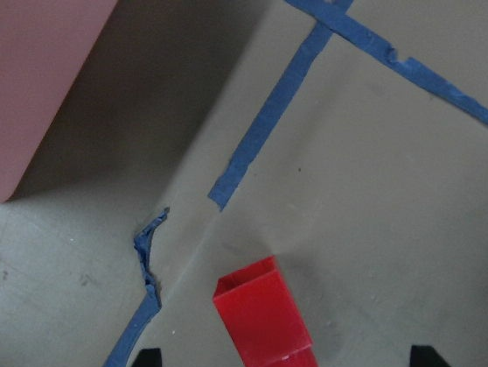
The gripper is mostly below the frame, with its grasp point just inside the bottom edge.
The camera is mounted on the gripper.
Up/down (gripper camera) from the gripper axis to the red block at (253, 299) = up
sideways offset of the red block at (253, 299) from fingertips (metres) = left: 0.012
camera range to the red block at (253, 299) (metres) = 0.173
